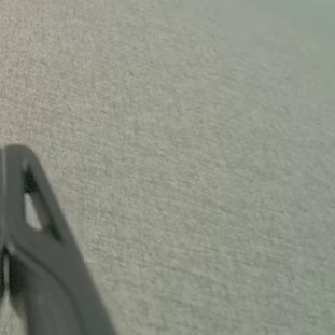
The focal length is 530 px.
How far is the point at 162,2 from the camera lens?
0.341 m

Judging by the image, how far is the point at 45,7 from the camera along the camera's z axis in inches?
10.18

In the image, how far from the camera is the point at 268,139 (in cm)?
28.8

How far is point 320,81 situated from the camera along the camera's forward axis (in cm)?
38.4

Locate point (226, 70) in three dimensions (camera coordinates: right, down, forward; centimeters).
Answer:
(3.2, -5.5, 31.5)

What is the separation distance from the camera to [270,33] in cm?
40.4

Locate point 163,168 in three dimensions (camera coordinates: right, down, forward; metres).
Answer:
(-0.002, 0.001, 0.225)

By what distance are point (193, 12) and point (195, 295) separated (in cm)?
21.5

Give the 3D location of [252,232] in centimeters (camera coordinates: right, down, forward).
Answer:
(3.2, 2.6, 23.2)

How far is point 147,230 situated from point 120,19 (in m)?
0.140

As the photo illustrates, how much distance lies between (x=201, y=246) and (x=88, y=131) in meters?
0.061

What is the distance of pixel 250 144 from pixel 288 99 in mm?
70

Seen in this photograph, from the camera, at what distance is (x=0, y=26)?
0.742 feet

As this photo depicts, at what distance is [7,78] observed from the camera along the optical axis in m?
0.205

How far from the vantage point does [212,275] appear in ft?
0.673

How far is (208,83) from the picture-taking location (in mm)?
294
